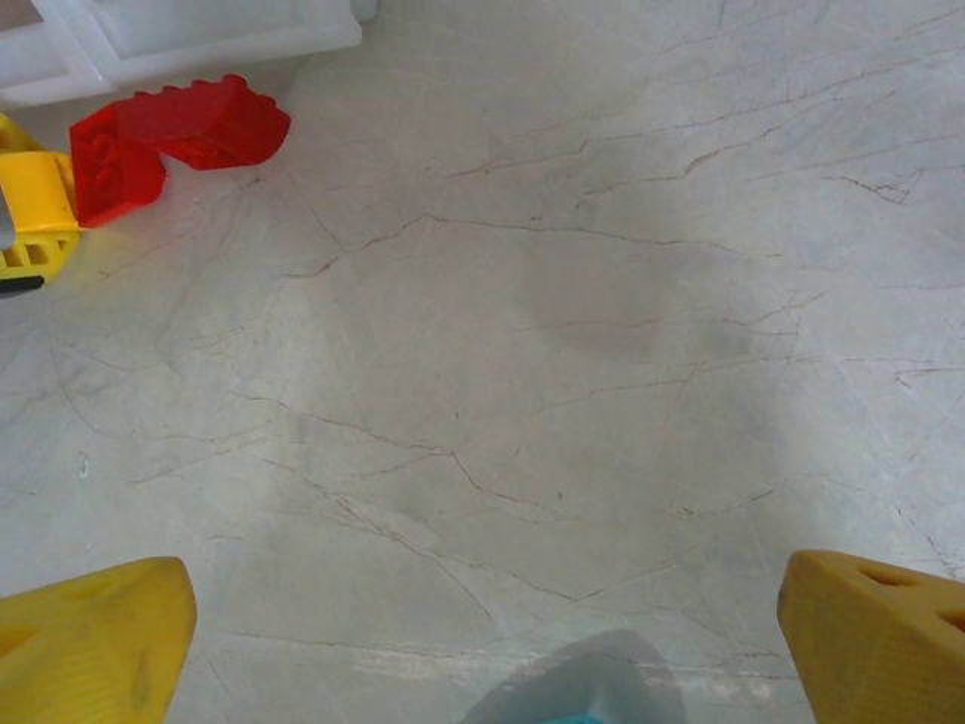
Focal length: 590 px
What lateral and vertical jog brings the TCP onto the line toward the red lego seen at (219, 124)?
Left by 0.099 meters / up by 0.056 meters
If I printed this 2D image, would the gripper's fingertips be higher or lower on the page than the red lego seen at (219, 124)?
Lower
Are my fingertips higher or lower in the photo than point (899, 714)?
Higher
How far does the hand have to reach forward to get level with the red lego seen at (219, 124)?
0.170 meters
